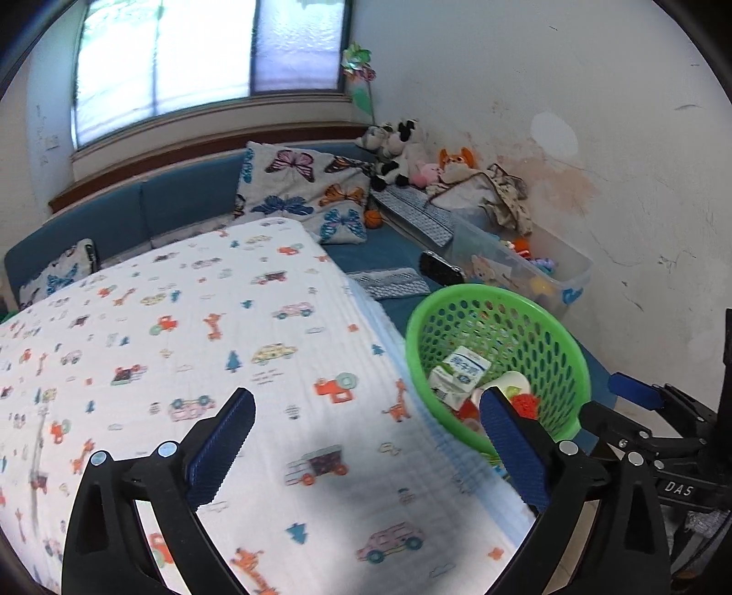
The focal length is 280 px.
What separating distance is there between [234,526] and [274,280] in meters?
0.327

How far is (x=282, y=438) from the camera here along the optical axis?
22.6 cm

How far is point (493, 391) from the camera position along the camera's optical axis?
10.1 centimetres

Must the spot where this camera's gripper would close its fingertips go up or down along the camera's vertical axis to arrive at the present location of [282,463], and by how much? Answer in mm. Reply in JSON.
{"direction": "down", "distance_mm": 95}

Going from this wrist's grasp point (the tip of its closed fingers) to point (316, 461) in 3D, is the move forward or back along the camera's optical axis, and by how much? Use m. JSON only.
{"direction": "forward", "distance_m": 0.082}

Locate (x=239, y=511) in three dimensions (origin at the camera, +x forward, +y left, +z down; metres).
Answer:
(0.169, 0.101, 0.161)

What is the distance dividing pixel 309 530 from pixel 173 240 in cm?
128.4

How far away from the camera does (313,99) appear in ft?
4.969

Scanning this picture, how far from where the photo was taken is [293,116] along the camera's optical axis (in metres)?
1.529

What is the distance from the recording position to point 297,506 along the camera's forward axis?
180 mm

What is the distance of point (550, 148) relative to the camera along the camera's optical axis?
2.180 ft

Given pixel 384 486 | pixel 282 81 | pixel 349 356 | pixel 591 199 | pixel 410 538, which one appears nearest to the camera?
pixel 410 538

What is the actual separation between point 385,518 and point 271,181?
3.822 ft

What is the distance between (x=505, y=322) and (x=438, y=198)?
73.8 cm

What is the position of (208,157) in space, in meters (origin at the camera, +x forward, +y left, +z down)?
(1.050, 0.751, -0.740)

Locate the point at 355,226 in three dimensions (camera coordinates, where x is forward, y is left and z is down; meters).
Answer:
(1.125, 0.041, -0.349)

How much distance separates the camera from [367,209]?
4.192ft

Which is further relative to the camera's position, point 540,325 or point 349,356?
point 540,325

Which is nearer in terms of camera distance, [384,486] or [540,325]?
[384,486]

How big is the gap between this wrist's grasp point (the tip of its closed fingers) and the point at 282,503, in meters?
0.145

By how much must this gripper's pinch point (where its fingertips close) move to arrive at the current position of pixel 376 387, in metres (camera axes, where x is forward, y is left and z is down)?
(0.144, -0.011, 0.041)

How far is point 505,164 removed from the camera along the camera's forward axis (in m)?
0.856

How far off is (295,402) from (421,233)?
948mm

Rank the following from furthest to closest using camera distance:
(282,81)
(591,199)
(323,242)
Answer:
(282,81) → (323,242) → (591,199)

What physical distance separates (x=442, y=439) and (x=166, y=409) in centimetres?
27.6

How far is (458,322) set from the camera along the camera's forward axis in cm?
43.0

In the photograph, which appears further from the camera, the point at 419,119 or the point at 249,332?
the point at 419,119
